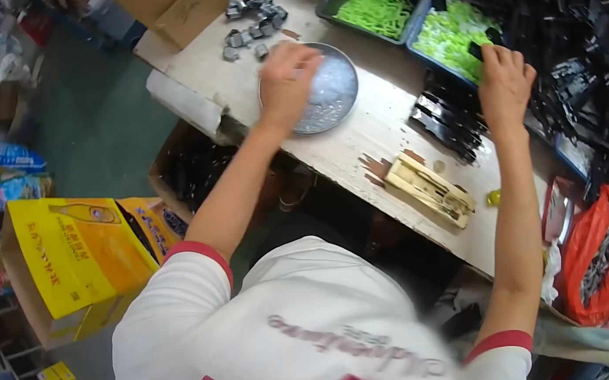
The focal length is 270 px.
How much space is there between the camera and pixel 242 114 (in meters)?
0.401

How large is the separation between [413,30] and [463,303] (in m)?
0.782

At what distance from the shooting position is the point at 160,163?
0.730 m

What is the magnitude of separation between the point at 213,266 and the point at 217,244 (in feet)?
0.243

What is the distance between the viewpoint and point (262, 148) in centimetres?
31.1

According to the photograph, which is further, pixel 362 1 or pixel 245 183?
pixel 362 1

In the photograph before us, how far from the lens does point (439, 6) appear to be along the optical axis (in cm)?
29.7

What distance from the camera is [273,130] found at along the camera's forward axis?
30.8 cm

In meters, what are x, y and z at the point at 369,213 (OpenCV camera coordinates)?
(0.127, 0.048, 0.527)

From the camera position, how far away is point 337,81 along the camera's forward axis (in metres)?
0.370

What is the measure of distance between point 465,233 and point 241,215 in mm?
324

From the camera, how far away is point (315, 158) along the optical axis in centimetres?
38.9

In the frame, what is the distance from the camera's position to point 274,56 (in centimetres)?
28.9

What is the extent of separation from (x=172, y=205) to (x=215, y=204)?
0.510 m

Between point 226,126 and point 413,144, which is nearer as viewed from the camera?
point 413,144

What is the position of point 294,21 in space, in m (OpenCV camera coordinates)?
(-0.024, -0.288, 0.400)

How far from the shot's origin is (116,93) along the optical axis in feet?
4.066

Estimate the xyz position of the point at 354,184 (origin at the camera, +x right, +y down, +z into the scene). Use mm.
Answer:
(71, -7, 378)

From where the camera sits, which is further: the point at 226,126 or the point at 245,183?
the point at 226,126

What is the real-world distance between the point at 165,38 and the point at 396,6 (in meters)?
0.402

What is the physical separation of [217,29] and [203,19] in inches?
1.37
